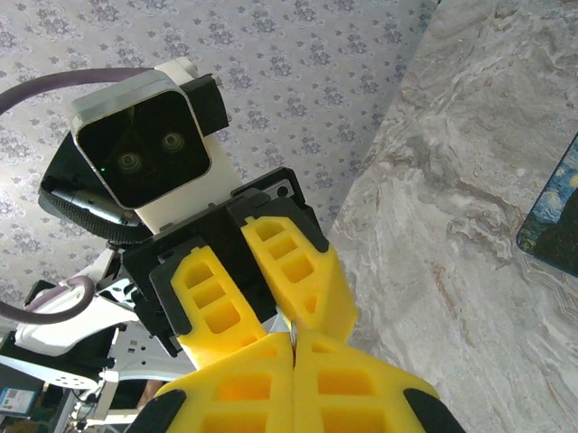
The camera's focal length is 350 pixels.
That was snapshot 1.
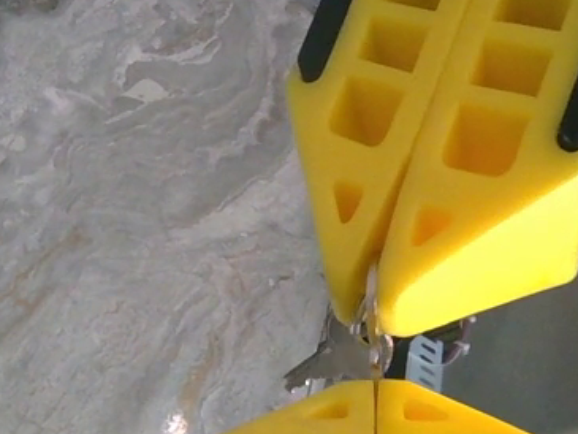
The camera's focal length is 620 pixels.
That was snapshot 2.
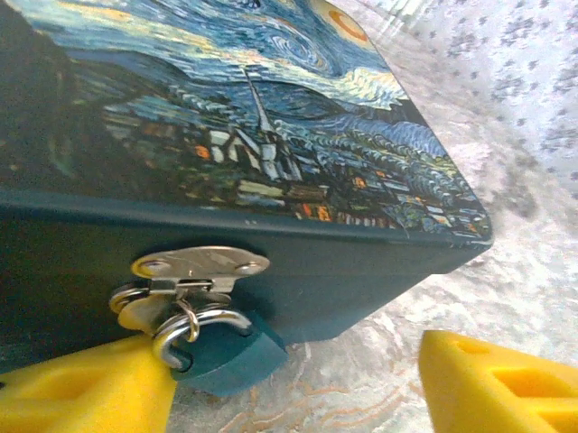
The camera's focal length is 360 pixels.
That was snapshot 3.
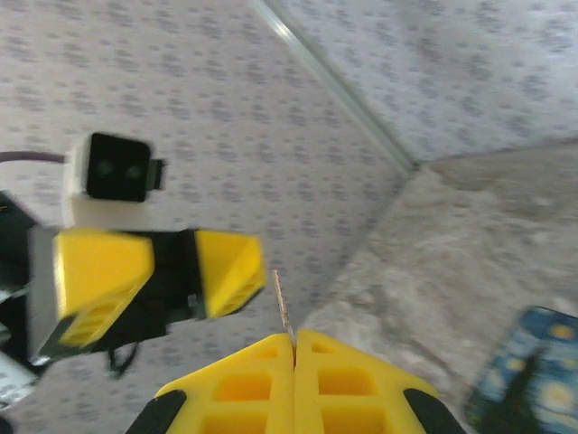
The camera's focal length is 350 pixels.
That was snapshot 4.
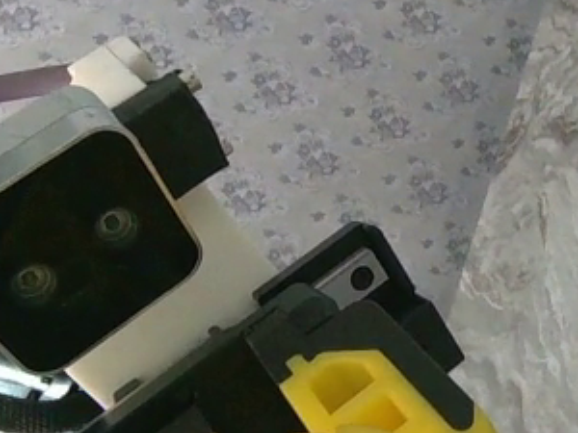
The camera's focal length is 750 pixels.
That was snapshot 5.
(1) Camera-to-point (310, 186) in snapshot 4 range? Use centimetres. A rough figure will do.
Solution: About 83 cm
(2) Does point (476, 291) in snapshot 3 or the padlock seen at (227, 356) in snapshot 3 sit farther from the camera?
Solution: Point (476, 291) in snapshot 3
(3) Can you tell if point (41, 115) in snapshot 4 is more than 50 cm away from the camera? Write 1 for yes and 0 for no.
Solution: 1
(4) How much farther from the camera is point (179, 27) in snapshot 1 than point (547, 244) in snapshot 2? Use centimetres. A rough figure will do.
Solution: 56 cm
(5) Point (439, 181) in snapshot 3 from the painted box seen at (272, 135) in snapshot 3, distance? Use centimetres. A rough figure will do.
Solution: About 5 cm
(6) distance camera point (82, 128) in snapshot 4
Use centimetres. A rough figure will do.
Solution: About 67 cm
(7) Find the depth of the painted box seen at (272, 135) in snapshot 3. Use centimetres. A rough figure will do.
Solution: About 7 cm
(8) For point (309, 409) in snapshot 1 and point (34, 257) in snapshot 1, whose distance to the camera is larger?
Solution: Point (34, 257) in snapshot 1
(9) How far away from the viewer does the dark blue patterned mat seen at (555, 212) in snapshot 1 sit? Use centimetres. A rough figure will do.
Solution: About 28 cm
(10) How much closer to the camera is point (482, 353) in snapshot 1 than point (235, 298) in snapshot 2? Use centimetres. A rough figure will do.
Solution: 8 cm
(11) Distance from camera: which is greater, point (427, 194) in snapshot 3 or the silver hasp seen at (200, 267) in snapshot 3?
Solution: Point (427, 194) in snapshot 3
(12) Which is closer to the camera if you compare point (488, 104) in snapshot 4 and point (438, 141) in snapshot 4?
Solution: Point (488, 104) in snapshot 4
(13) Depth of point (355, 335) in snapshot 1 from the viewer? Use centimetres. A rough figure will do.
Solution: About 57 cm
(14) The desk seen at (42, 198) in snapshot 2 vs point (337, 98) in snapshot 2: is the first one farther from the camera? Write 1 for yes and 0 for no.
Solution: 1
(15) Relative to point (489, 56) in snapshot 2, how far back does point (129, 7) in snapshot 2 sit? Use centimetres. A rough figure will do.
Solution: About 41 cm
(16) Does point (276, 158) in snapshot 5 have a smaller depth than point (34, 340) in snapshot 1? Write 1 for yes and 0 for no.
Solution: 0
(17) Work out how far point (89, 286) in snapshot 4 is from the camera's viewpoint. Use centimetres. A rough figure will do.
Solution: About 14 cm
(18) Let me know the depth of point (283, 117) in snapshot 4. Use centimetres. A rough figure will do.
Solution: About 80 cm
